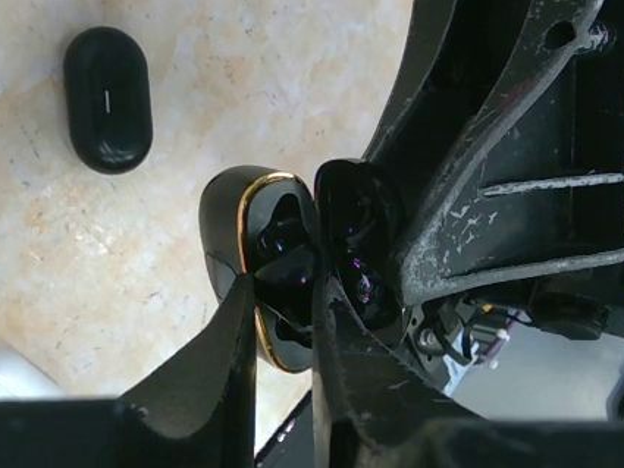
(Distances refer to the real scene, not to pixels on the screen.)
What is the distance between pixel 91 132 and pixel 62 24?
0.054m

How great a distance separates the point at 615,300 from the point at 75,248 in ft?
1.104

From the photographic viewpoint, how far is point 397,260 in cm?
14.9

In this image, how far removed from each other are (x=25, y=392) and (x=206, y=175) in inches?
5.70

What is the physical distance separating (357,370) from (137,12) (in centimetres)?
26.9

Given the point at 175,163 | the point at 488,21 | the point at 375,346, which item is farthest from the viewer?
the point at 175,163

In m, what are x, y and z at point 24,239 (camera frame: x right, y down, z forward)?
(-0.130, 0.003, 0.282)

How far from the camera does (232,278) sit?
15.6 cm

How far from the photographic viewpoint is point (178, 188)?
338 mm

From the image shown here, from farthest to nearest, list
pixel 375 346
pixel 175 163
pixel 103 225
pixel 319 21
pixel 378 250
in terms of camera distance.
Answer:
pixel 319 21, pixel 175 163, pixel 103 225, pixel 378 250, pixel 375 346

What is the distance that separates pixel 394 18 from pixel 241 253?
35.1cm

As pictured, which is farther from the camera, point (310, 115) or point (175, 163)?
point (310, 115)

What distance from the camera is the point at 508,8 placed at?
0.197m

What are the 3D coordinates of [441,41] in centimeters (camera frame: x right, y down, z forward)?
(3.9, -5.9, 19.4)

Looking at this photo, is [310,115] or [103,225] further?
[310,115]

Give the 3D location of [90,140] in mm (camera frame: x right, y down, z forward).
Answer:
(-99, -42, 278)

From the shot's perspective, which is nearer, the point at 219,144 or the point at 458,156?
the point at 458,156

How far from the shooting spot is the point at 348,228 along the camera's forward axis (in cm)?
15.7

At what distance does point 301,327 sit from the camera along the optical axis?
0.154 metres

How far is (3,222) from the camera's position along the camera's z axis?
27.4 cm

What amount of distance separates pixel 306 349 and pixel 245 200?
4.1 centimetres

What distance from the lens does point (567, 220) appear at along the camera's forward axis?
18.8cm

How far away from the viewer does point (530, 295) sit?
484 millimetres
